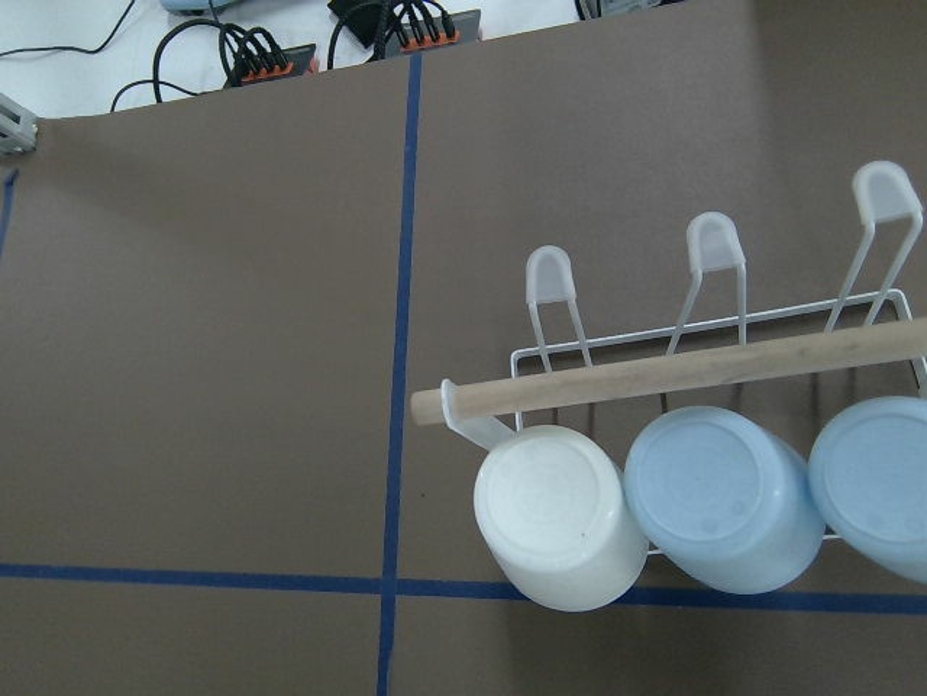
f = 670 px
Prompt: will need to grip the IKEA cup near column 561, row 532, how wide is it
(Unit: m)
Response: About 0.054 meters

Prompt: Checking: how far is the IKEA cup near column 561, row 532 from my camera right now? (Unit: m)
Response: About 0.245 meters

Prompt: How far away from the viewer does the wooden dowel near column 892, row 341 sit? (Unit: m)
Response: About 0.221 meters

